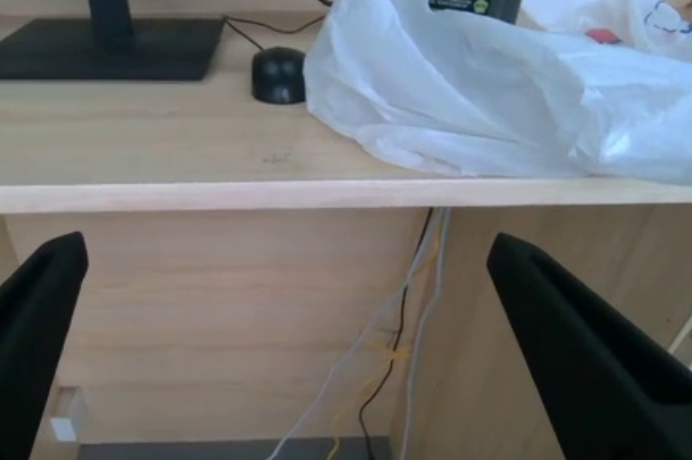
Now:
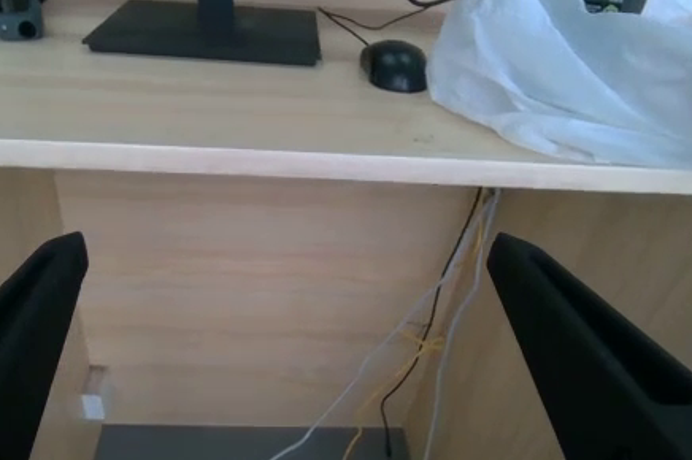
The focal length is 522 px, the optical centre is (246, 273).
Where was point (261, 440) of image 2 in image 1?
[236, 454]
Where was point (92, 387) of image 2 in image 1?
[62, 410]
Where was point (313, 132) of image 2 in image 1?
[158, 157]
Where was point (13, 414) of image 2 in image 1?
on the gripper
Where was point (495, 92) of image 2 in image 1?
[359, 101]
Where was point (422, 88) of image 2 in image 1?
[302, 98]
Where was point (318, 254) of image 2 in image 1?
[274, 265]
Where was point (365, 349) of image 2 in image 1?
[337, 358]
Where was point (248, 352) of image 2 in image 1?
[217, 367]
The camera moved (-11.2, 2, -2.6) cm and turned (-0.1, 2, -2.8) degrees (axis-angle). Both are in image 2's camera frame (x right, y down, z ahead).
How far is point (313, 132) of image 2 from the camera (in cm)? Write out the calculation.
In image 1: (158, 157)
Lens distortion: small
With the camera's turn undone = (158, 157) rotated by (0.1, -2, 2.8) degrees = (145, 151)
Shift in x = 145 - 313 = -168 px
Pixels from centre = 145 - 246 = -101 px
Depth = (focal length * move right - pixels from centre * move ahead) / shift = (522 * (-11.2) - (-101) * (-2.6)) / (-168) = (-5846.4 - 262.6) / (-168) = -6109 / (-168) = 36.4 cm
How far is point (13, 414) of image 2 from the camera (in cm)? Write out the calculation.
In image 1: it moves with the camera, so can't triangulate
Estimated depth: about 9.0 cm
